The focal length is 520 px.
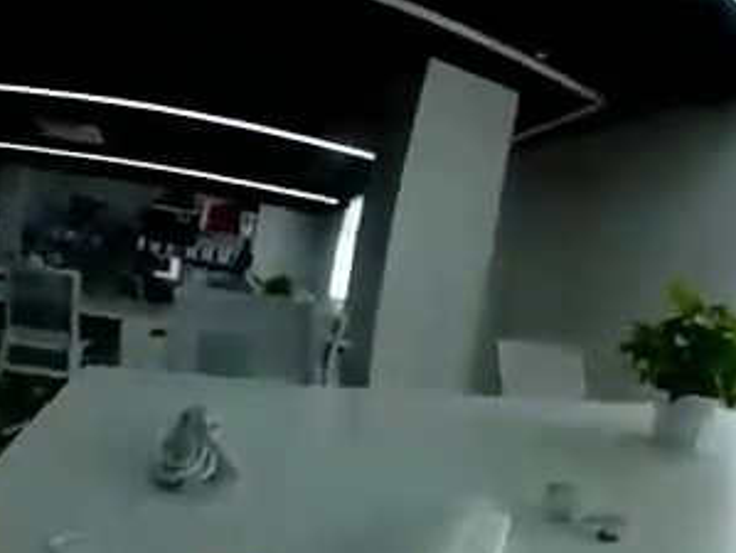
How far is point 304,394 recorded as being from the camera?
1.137 metres

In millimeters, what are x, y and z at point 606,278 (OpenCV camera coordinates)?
(1535, 0, 3120)

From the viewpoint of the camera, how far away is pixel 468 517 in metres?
0.474

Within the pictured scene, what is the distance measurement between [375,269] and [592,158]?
1.755 m

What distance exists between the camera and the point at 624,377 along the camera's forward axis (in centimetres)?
283.3

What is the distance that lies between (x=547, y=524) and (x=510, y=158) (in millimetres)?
4281

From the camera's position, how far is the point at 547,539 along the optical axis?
0.484m

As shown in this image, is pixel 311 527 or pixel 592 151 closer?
pixel 311 527

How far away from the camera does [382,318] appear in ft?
10.196

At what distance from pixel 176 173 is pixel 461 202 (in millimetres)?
3329

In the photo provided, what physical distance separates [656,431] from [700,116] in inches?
96.05

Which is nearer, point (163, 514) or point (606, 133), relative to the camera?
point (163, 514)

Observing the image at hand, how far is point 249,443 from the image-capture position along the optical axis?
0.735 m

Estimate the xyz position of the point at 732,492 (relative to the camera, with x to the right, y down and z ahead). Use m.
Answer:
(0.568, 0.352, 0.632)

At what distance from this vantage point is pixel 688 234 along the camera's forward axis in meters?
2.555

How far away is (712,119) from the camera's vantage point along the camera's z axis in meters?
2.478

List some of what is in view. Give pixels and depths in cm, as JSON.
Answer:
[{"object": "potted plant", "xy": [697, 367], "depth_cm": 91.2}, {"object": "small white charger", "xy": [579, 517], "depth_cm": 54.3}]

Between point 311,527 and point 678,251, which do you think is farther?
point 678,251
